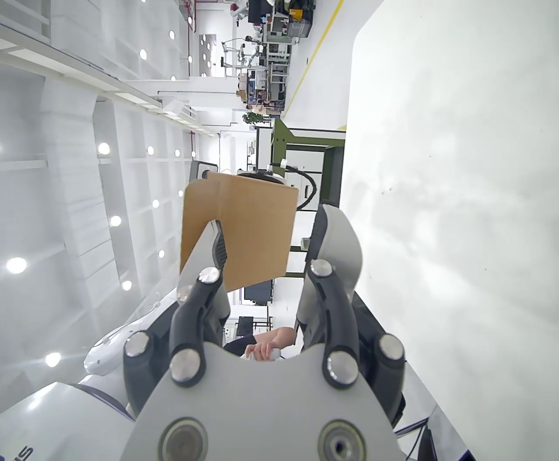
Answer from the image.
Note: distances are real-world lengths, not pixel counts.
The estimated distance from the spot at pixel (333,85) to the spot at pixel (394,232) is 230 centimeters.
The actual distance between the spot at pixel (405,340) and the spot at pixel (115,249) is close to 556 centimeters.
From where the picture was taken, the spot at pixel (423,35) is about 26 centimeters away.
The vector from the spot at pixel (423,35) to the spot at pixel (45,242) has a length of 507 centimeters.
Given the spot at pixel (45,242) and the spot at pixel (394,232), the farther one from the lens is the spot at pixel (45,242).
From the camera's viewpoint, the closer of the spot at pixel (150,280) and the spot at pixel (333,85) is the spot at pixel (333,85).
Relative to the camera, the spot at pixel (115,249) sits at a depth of 445 centimeters.
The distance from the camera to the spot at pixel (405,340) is 32 centimeters.
